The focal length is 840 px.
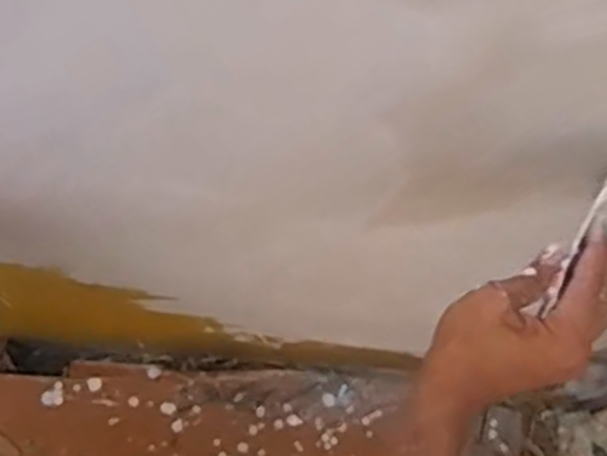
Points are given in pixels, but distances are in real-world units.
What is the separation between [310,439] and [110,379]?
0.354m

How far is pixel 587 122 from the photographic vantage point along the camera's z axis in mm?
504

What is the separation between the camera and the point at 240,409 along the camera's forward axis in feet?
4.809

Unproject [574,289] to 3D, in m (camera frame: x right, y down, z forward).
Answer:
(0.153, 0.035, 0.509)

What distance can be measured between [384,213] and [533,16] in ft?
1.025

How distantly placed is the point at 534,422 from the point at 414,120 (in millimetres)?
1111

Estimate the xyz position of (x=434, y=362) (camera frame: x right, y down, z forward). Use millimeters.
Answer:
(78, 81, 530)

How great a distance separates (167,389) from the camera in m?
1.451

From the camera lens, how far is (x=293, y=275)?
0.893m

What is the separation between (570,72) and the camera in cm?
44.1

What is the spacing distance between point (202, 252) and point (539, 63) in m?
0.456

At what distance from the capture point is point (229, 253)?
0.818 metres

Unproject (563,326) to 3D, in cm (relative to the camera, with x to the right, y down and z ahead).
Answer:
(14.6, 5.6, 50.8)

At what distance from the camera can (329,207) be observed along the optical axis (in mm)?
677

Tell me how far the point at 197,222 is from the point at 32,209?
0.141m

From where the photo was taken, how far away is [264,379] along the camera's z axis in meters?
1.486

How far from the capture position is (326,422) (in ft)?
4.781
